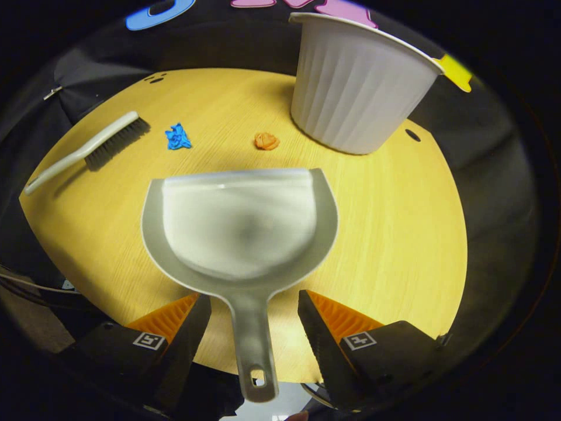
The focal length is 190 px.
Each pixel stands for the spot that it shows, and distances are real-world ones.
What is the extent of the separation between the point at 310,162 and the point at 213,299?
0.731 feet

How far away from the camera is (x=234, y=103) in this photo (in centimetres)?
29.2

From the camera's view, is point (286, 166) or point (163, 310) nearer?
point (163, 310)

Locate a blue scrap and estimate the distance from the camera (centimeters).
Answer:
[177, 137], 21.7 centimeters

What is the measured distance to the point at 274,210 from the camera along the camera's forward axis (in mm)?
204

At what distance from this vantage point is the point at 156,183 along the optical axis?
6.84 inches

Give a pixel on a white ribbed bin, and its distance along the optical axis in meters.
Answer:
[356, 90], 0.150 meters

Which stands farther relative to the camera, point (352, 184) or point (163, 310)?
point (352, 184)

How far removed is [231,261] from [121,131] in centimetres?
28.8

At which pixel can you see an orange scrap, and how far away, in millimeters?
[266,141], 233 millimeters

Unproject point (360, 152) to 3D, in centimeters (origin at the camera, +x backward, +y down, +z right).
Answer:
(-26.0, -10.1, 12.7)

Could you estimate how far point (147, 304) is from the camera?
0.138 metres

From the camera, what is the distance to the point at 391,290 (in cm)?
18.3

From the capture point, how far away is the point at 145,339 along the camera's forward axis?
54 mm

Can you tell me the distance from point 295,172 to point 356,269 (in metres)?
0.146

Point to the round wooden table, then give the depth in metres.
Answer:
(394, 234), 0.218 metres

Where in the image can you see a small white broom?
(85,149)

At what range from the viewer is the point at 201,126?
0.253 metres

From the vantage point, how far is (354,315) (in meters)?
0.100

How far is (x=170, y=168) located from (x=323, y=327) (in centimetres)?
25.8

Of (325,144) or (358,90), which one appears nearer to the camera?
(358,90)

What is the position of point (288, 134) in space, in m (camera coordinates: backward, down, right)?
(-0.267, -0.133, 0.015)

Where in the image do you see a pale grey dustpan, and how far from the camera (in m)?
(242, 228), 0.192 m
